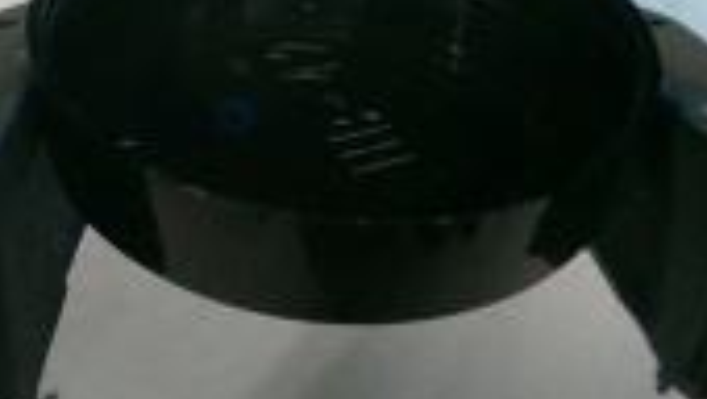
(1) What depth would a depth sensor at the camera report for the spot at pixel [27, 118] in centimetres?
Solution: It's roughly 8.1 cm from the lens.
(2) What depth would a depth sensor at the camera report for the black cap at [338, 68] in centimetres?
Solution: It's roughly 10.2 cm from the lens.
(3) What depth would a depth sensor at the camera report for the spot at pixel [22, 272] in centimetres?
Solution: It's roughly 8.0 cm from the lens.
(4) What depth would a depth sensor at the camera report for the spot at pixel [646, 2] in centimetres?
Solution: It's roughly 16.4 cm from the lens.
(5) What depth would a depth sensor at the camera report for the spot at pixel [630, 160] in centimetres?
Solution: It's roughly 8.6 cm from the lens.
